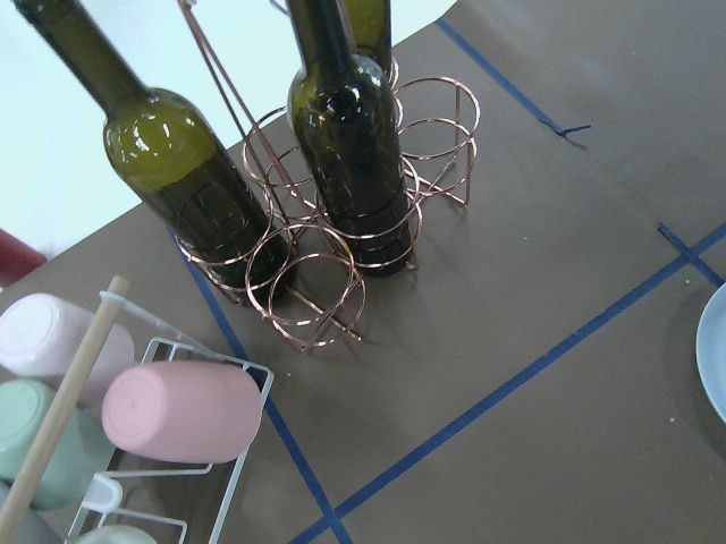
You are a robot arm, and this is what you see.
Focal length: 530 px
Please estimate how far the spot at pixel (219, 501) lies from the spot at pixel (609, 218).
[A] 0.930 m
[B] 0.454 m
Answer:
[B] 0.454 m
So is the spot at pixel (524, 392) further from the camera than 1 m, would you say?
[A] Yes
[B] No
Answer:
[B] No
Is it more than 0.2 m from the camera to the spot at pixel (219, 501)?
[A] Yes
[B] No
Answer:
[A] Yes
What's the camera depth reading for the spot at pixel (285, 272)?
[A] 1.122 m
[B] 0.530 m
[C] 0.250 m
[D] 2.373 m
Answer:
[B] 0.530 m
